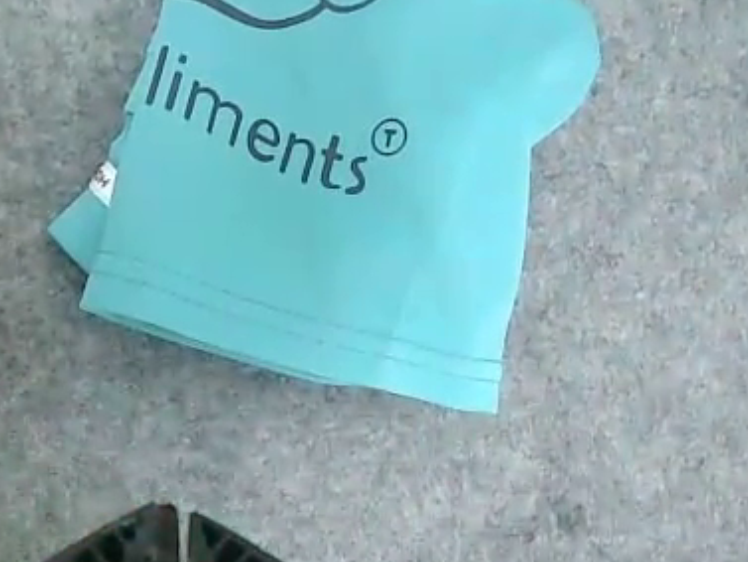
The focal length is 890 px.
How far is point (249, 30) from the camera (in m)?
0.28
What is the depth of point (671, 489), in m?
0.36
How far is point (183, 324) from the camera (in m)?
0.27
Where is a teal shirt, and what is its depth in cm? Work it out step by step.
Position in the image: (362, 207)
Endpoints: (140, 77), (528, 192)
Apparent span = √((528 − 140)² + (192 − 77)²) = 405 px
Physical span ≈ 13.0 cm
Depth = focal length × physical span ÷ apparent span = 890 × 13.0 ÷ 405 = 28.6 cm
